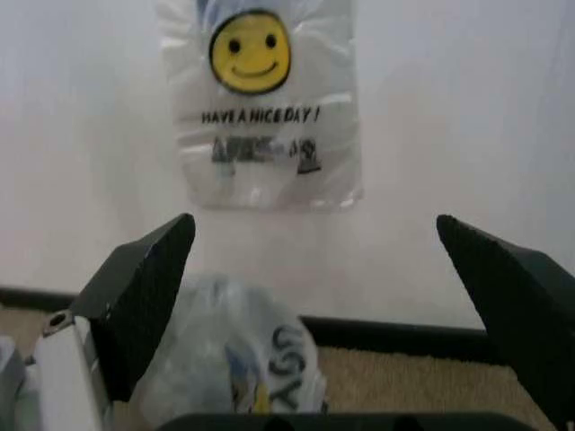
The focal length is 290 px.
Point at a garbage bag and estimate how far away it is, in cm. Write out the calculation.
Location: (266, 118)
Endpoints: (171, 109), (357, 100)
Apparent size = √((357 − 171)² + (109 − 100)²) = 186 px
Physical size ≈ 29.9 cm
Distance = focal length × physical size / apparent size = 290 × 29.9 / 186 = 46.6 cm
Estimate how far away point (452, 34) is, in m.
0.364
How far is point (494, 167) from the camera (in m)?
0.401
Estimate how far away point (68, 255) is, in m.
0.672
